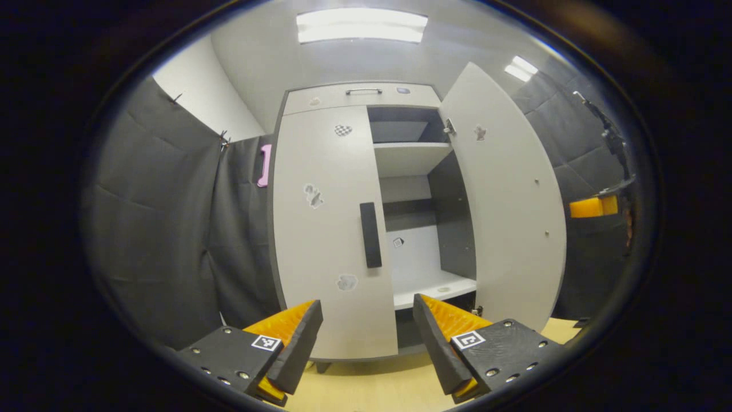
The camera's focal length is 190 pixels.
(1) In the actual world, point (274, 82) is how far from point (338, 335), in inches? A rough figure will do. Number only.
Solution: 98
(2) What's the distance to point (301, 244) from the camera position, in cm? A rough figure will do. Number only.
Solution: 39
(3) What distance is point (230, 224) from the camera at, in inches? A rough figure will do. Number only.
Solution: 33
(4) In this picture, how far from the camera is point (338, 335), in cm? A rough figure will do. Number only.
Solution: 35
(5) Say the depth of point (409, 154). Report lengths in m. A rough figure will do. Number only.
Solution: 0.53
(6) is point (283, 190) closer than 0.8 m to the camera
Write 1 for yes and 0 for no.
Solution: 1
